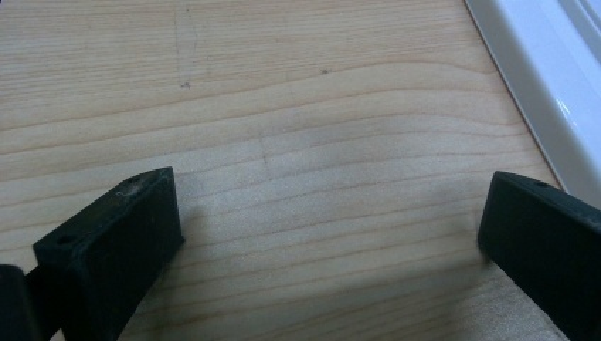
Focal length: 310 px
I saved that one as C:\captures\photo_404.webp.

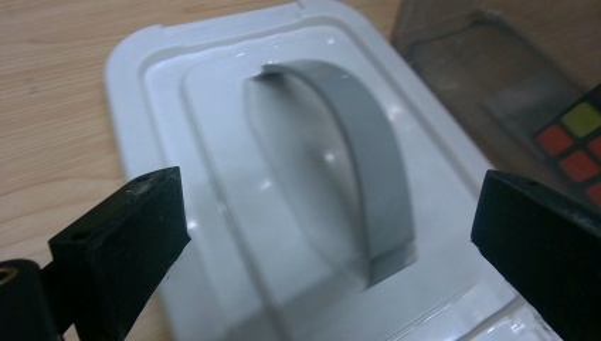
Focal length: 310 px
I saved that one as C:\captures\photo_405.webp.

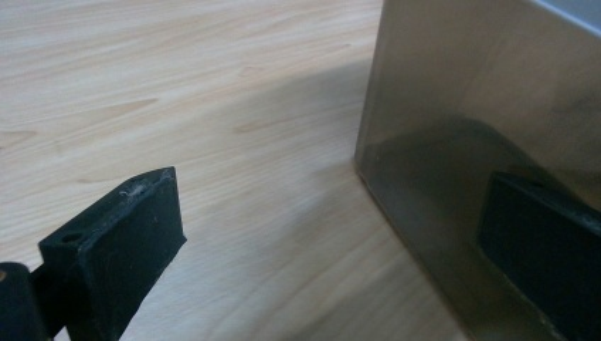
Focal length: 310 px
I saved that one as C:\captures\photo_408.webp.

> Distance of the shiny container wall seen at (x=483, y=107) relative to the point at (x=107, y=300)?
approximately 0.105 m
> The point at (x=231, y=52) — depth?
approximately 0.260 m
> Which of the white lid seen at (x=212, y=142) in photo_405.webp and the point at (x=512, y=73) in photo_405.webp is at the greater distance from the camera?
the point at (x=512, y=73) in photo_405.webp
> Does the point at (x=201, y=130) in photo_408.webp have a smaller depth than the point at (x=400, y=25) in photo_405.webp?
yes
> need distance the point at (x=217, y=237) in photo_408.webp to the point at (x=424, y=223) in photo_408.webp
approximately 0.100 m
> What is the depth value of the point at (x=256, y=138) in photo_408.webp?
approximately 0.199 m
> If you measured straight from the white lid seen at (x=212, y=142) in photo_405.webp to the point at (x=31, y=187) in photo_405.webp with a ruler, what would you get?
approximately 0.084 m
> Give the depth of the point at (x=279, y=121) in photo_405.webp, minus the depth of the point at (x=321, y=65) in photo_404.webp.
0.051 m
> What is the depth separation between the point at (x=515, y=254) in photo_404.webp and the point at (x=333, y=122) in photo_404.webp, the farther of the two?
approximately 0.039 m
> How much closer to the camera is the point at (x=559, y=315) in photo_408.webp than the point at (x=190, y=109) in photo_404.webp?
0.048 m
